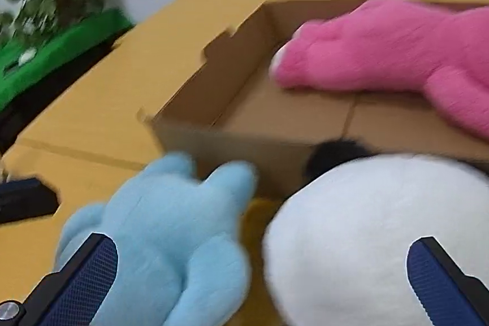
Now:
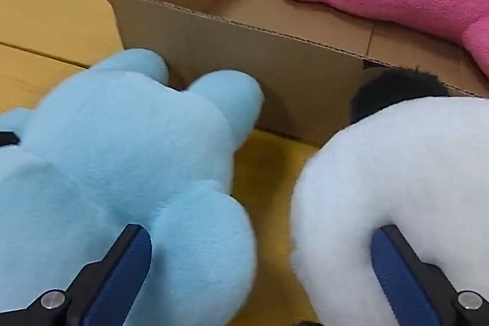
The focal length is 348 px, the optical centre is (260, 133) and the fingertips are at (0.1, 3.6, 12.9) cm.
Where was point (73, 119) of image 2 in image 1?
[133, 207]
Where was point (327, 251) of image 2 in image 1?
[278, 277]
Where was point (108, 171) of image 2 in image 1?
[157, 236]
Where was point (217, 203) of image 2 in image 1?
[224, 248]
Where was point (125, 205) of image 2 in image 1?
[171, 253]
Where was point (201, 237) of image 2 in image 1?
[211, 266]
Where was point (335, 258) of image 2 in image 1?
[283, 281]
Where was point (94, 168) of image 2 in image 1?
[150, 235]
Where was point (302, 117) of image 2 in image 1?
[286, 184]
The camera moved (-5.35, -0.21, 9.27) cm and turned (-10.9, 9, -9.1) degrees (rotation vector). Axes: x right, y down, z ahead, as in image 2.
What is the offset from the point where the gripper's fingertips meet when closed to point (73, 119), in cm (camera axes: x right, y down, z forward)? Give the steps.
Match in image 1: (133, 207)
Lens distortion: too large to triangulate
Depth ≈ 13.9 cm
Right of the camera ≈ -8.3 cm
Down from the camera ≈ -0.6 cm
Offset = (right, down, depth) - fingertips = (-8.3, -0.6, 13.9) - (0.1, 3.6, 12.9) = (-8.4, -4.2, 1.0) cm
Is that point where the fingertips would close? no
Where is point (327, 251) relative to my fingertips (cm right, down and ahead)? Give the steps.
Match in image 1: (278, 277)
Lens distortion: small
With the camera's turn undone = (278, 277) rotated by (10.9, -9, 9.1) degrees = (207, 202)
Disparity in x = 207 - 327 = -120 px
Pixels from centre = 207 - 260 = -53 px
Depth = (focal length * move right - pixels from centre * move ahead) / disparity = (348 * (-5.35) - (-53) * 9.27) / (-120) = (-1861.8 - (-491.31)) / (-120) = -1370.49 / (-120) = 11.4 cm
Right of the camera ≈ 2.3 cm
Down from the camera ≈ 4.1 cm
Offset = (right, down, depth) - fingertips = (2.3, 4.1, 11.4) - (0.1, 3.6, 12.9) = (2.2, 0.5, -1.5) cm
Is that point where the fingertips would close? maybe
